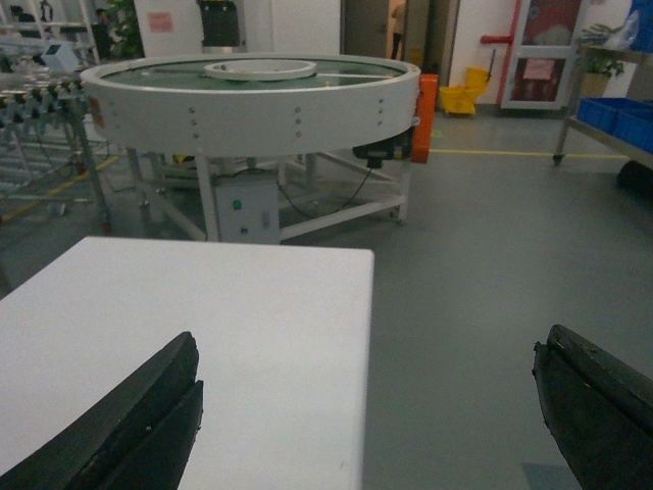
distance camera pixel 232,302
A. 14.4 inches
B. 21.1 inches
B.
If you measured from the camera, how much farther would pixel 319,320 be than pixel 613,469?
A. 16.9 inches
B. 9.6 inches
A.
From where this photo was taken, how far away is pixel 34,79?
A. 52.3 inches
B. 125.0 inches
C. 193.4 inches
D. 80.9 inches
D.
